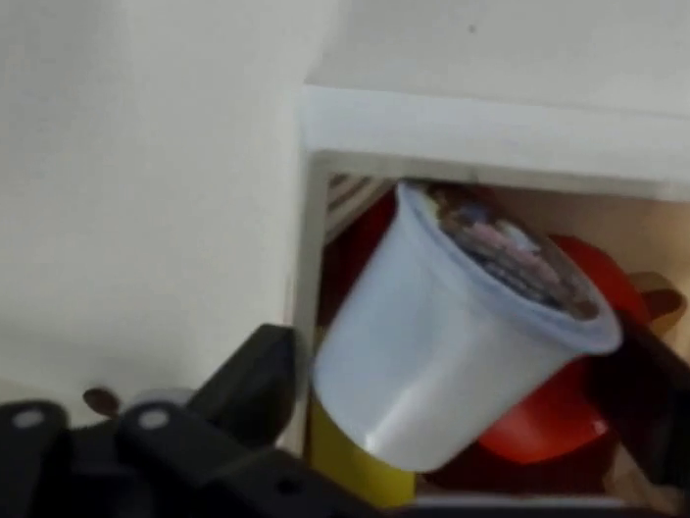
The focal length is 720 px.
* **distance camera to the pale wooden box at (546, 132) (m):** 0.18
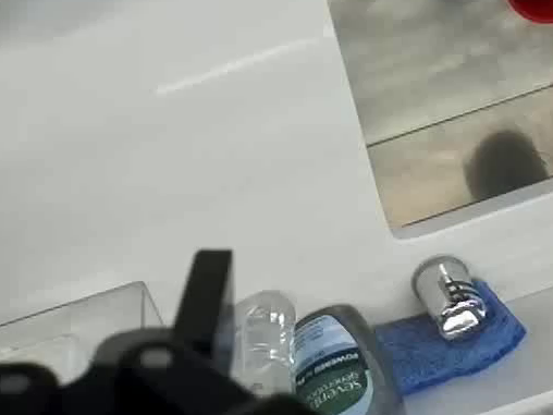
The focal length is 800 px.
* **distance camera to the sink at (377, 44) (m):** 0.55
